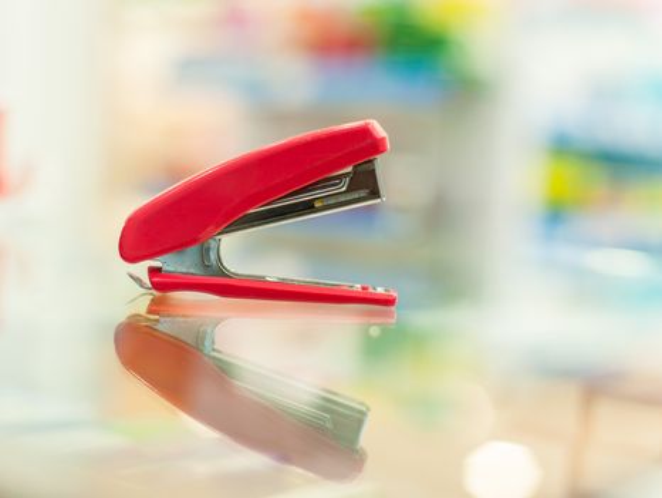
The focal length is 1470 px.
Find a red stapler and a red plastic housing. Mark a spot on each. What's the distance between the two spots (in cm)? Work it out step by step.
Red stapler: pixel (256, 207), depth ≈ 50.9 cm
Red plastic housing: pixel (245, 188), depth ≈ 50.3 cm
Gap across the image ≈ 0.7 cm
Depth gap = 50.9 − 50.3 = 0.6 cm
Total distance = √(gap across the image² + depth gap²) = √(0.7² + 0.6²) = 0.9 cm
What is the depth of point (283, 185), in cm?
50.3
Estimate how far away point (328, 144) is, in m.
0.499
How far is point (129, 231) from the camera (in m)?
0.510
